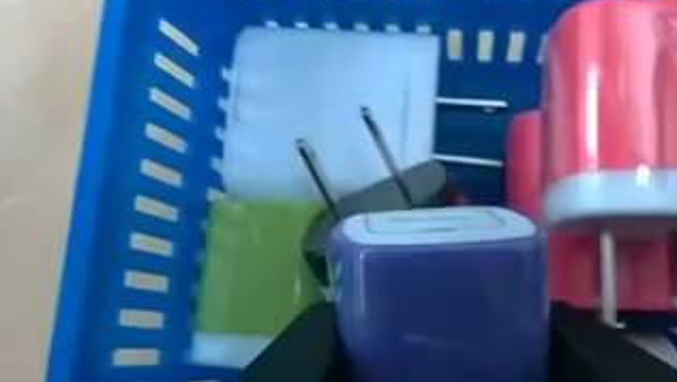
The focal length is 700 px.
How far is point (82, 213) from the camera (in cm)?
11.1
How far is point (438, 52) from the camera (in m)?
0.139
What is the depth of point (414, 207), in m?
0.124
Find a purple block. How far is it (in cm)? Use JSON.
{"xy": [442, 297], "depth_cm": 8.4}
